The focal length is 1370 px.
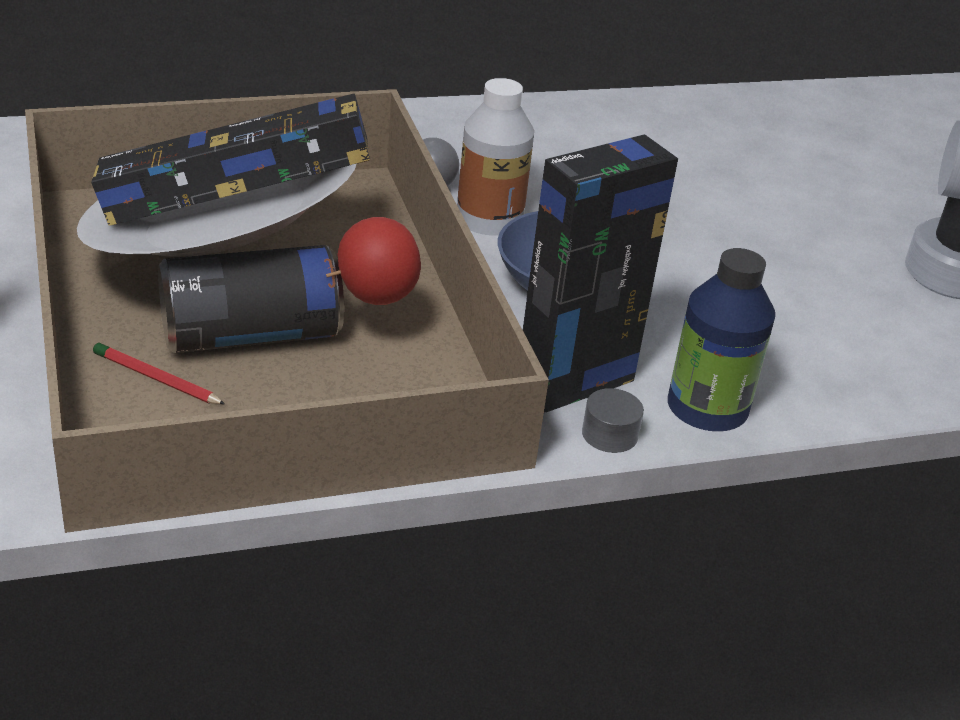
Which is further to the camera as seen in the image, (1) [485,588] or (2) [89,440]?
(1) [485,588]

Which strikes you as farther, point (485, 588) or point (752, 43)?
point (752, 43)

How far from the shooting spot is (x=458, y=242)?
3.307ft

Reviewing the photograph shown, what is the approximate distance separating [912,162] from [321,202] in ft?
1.857

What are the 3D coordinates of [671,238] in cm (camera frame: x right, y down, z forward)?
(16.1, -10.2, 115.4)

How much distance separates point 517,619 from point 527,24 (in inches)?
69.32

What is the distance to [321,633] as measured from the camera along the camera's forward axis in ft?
5.358

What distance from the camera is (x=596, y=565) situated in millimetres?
1762

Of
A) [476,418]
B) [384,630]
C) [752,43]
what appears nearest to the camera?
[476,418]

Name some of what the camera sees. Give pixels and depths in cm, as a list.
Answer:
- can (250, 298): 93.9 cm
- cylinder (612, 420): 91.6 cm

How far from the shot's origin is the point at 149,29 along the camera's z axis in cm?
288.6

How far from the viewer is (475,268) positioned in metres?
0.973

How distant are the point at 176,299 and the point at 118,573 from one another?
847 mm

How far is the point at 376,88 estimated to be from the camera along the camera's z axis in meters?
2.764

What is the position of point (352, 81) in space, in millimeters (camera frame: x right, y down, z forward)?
(-258, -563, 2779)

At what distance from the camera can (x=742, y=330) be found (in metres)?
0.905

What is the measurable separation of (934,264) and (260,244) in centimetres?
54.1

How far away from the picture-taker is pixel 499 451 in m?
0.891
